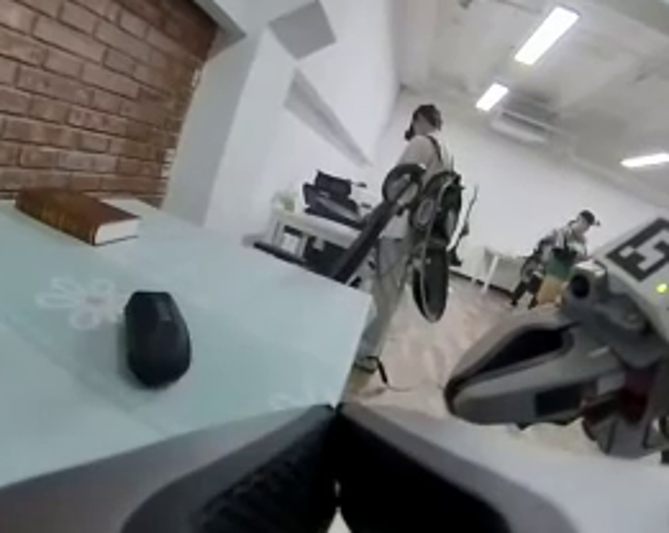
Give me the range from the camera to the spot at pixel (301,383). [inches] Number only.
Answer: 19.9
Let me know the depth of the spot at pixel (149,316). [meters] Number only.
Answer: 0.413
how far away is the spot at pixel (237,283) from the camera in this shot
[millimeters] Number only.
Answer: 775
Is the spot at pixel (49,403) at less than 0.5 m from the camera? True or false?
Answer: true
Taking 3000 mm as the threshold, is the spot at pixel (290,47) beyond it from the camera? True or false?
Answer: false
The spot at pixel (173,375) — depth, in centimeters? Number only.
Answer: 38.1
